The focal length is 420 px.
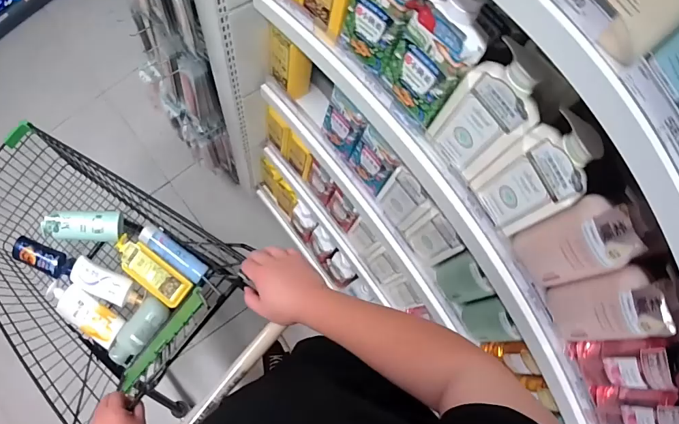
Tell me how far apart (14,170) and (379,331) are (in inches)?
40.22

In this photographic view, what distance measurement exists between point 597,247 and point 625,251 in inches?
1.37

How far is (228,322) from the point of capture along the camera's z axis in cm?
156.3

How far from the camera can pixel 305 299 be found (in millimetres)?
552

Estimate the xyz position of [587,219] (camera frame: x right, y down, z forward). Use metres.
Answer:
(0.268, -0.006, 0.392)

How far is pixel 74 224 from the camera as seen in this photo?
100.1cm

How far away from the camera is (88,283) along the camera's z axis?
0.98m

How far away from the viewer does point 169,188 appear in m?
1.64

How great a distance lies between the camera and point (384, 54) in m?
0.53

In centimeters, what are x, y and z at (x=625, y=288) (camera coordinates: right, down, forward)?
(32.3, 6.2, 38.0)

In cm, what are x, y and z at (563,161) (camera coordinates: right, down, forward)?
(23.1, -6.1, 38.3)

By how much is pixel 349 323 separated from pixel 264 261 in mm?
176

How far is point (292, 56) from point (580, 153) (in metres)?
0.58

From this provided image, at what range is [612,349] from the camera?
484 mm

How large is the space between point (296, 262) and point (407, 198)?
0.817ft

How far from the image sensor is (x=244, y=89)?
36.95 inches

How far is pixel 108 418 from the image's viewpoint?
52.0 centimetres

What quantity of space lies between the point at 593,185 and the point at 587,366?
28.5 cm
